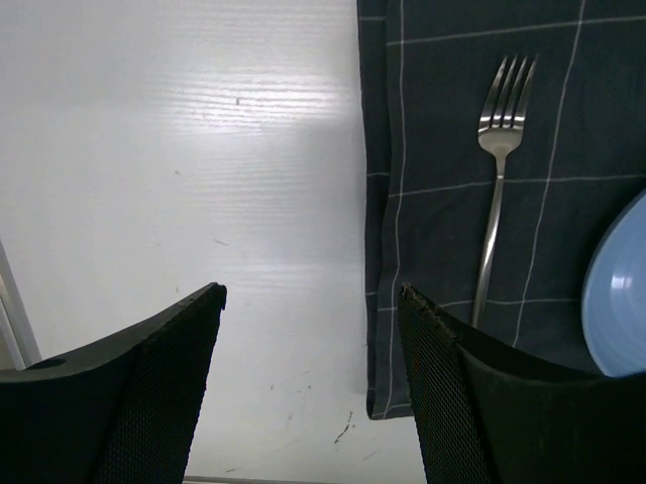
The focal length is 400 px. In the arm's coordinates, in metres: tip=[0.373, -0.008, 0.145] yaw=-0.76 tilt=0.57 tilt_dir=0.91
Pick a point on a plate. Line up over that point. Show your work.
Plate: pixel (613, 310)
Spot straight below the gripper: (327, 210)
Error right in the image ≈ 0.201 m
Error up in the image ≈ -0.065 m
Image right, in the arm's axes = (cos(yaw), sin(yaw)) = (cos(-0.76), sin(-0.76)) = (0.725, -0.689)
Image up, in the arm's axes = (-sin(yaw), cos(yaw)) = (0.689, 0.725)
Move = error right × image right + error up × image up = 0.201 × (0.725, -0.689) + (-0.065) × (0.689, 0.725) = (0.101, -0.186) m
Target = tip + move = (0.373, -0.008) + (0.101, -0.186) = (0.474, -0.194) m
Distance to move = √(0.101² + (-0.186)²) = 0.212 m
Lined up to begin with (within 0.02 m)? 0.212 ≥ 0.02, so no
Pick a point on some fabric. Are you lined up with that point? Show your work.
Fabric: pixel (431, 54)
Spot straight below the gripper: (327, 210)
Error right in the image ≈ 0.060 m
Error up in the image ≈ 0.097 m
Image right, in the arm's axes = (cos(yaw), sin(yaw)) = (cos(-0.76), sin(-0.76)) = (0.725, -0.689)
Image up, in the arm's axes = (-sin(yaw), cos(yaw)) = (0.689, 0.725)
Move = error right × image right + error up × image up = 0.060 × (0.725, -0.689) + 0.097 × (0.689, 0.725) = (0.110, 0.029) m
Target = tip + move = (0.373, -0.008) + (0.110, 0.029) = (0.483, 0.021) m
Distance to move = √(0.110² + 0.029²) = 0.114 m
Lined up (within 0.02 m)? 0.114 ≥ 0.02, so no
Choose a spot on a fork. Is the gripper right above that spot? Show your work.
Fork: pixel (503, 115)
Spot straight below the gripper: (327, 210)
Error right in the image ≈ 0.106 m
Error up in the image ≈ 0.064 m
Image right, in the arm's axes = (cos(yaw), sin(yaw)) = (cos(-0.76), sin(-0.76)) = (0.725, -0.689)
Image up, in the arm's axes = (-sin(yaw), cos(yaw)) = (0.689, 0.725)
Move = error right × image right + error up × image up = 0.106 × (0.725, -0.689) + 0.064 × (0.689, 0.725) = (0.121, -0.027) m
Target = tip + move = (0.373, -0.008) + (0.121, -0.027) = (0.494, -0.035) m
Distance to move = √(0.121² + (-0.027)²) = 0.124 m
Lined up (within 0.02 m)? 0.124 ≥ 0.02, so no
